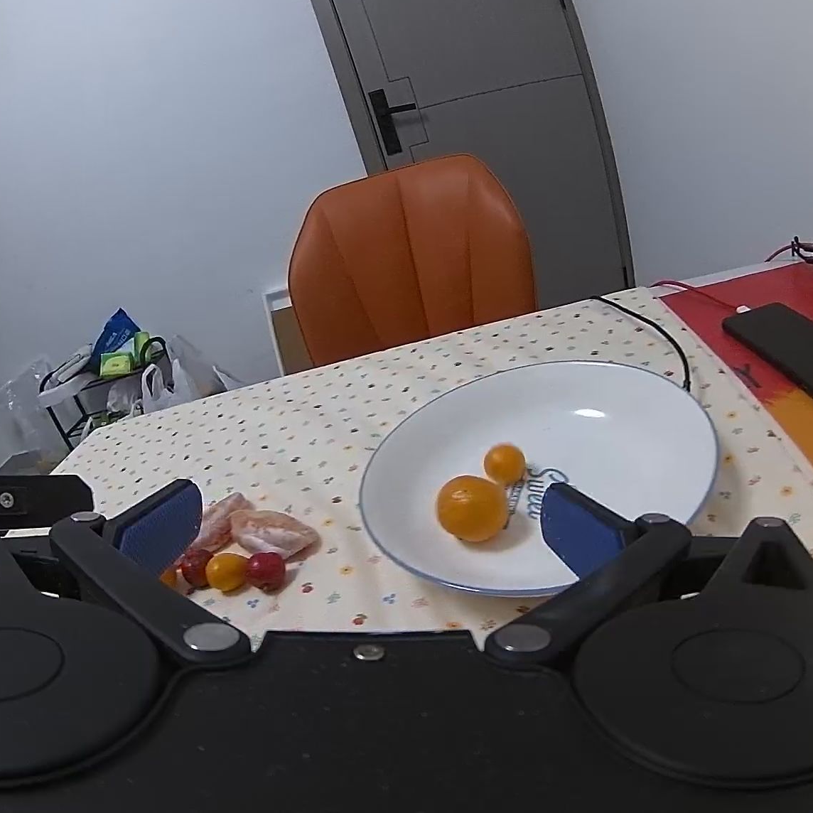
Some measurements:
Listing the small orange fruit @ (470, 503) and the red fruit @ (265, 567) by position from left to right, someone accidentally reversed the order. Which ended up first, the small orange fruit @ (470, 503) or the red fruit @ (265, 567)? Answer: the small orange fruit
Which way, left or right, would the red fruit @ (265, 567) travel in the picture if someone kicked it straight away from the small orange fruit @ (470, 503)? Answer: left
Where would you grab the white plate @ (620, 433), its right or left side, to pull it in toward the middle of the image? Answer: left
